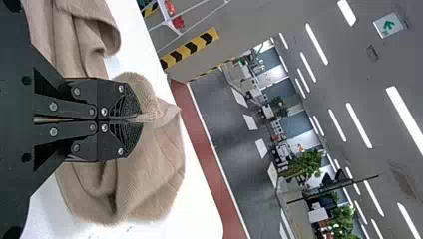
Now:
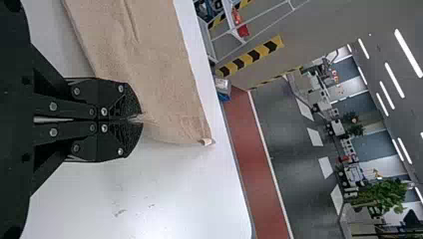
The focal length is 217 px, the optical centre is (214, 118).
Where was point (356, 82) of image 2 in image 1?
[279, 69]
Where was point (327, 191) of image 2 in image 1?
[265, 169]
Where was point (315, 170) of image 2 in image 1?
[253, 152]
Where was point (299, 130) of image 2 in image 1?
[237, 117]
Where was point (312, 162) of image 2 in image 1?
[250, 145]
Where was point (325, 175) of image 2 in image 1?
[262, 155]
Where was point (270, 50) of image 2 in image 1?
[207, 42]
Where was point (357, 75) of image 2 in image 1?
[279, 63]
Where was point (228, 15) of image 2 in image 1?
[161, 5]
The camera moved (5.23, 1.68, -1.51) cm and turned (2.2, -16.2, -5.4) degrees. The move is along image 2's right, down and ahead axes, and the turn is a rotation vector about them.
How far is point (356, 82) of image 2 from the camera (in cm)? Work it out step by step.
Match in image 1: (279, 69)
Lens distortion: small
Without the rotation = (279, 69) rotated by (-2.2, 16.2, 5.4) degrees = (358, 82)
Disparity in x = 358 - 356 = 2 px, too small to triangulate
Estimated depth ≈ 1026.1 cm
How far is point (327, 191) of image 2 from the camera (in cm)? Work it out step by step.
Match in image 1: (265, 169)
Lens distortion: small
Without the rotation = (265, 169) rotated by (-2.2, 16.2, 5.4) degrees = (331, 193)
Disparity in x = 331 - 327 = 4 px, too small to triangulate
Estimated depth ≈ 544.8 cm
